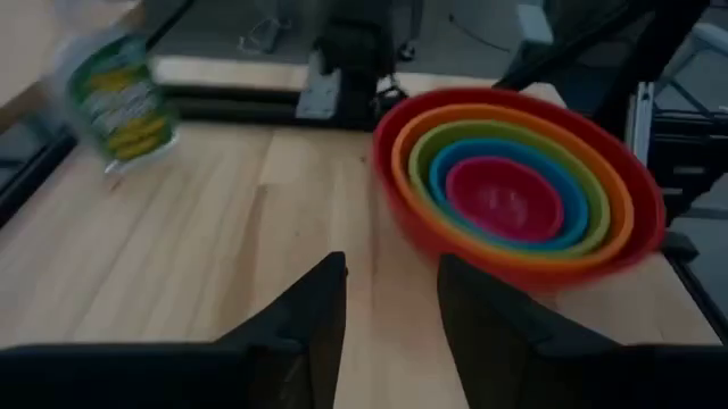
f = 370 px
Question: please estimate depth for the green label located at [114, 97]
A. 0.99 m
B. 0.62 m
C. 0.39 m
Answer: C

Question: depth of the spot at [570, 135]
A. 0.39 m
B. 0.19 m
Answer: A

Question: Let me know the depth of the spot at [138, 289].
A. 0.35 m
B. 0.24 m
Answer: A

Question: What is the direct line distance between the green label located at [114, 97] and the spot at [191, 78]?
A. 0.49 m
B. 2.21 m
C. 0.23 m
D. 1.04 m
Answer: C

Question: dist the spot at [324, 269] to the spot at [570, 135]?
A. 0.61 m
B. 0.39 m
Answer: B

Question: If you measured straight from the spot at [321, 360] to the spot at [90, 130] with a ruler, what would you get?
A. 0.19 m
B. 0.12 m
C. 0.45 m
D. 0.29 m
Answer: C

